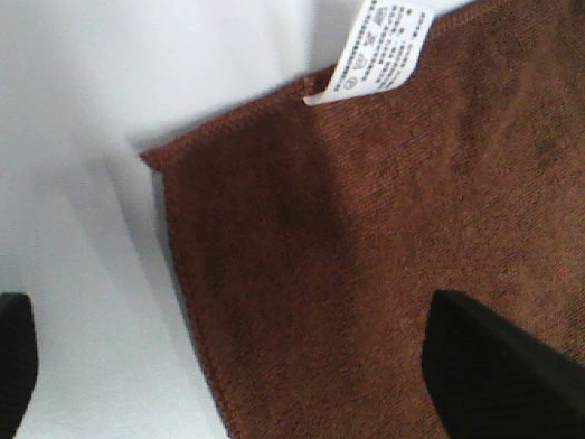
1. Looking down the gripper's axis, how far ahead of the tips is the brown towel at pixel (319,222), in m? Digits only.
0.04
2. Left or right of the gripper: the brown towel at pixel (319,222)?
right
